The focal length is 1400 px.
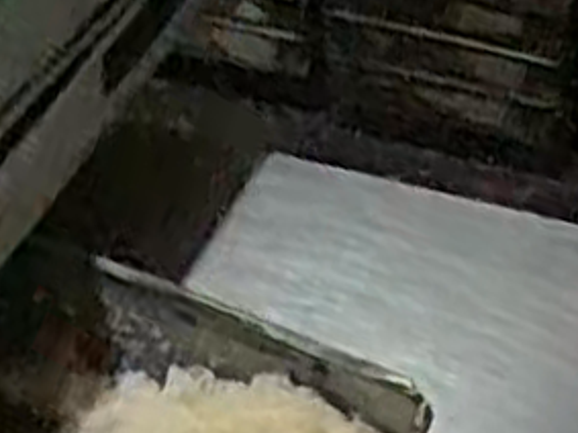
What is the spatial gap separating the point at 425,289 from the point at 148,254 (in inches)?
5.78

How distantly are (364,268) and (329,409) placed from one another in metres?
0.133

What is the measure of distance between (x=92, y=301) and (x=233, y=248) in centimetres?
10.4

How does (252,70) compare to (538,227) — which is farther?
(252,70)

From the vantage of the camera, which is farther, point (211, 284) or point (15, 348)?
point (211, 284)

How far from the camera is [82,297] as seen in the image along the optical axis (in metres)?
0.706

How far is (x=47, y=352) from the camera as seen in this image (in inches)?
27.45

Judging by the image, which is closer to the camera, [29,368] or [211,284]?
[29,368]

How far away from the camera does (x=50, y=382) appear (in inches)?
27.16

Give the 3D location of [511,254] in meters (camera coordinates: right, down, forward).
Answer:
(0.121, 0.021, 0.758)

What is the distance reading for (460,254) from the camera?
0.762 m

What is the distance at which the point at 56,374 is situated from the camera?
27.23 inches

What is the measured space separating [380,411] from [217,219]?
189mm

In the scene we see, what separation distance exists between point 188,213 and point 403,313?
133 millimetres

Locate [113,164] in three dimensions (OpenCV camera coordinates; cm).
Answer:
(-9.3, -2.8, 77.6)

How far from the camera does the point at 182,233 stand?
0.776 m

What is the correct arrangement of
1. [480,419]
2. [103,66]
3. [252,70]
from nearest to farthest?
[480,419], [103,66], [252,70]

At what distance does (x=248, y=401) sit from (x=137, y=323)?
0.219ft

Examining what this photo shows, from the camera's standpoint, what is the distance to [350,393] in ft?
2.126

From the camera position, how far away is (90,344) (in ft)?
2.298

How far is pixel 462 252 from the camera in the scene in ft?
2.505

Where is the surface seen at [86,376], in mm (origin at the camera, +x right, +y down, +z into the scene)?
(-94, 76, 693)

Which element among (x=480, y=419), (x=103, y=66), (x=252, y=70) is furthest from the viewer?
(x=252, y=70)
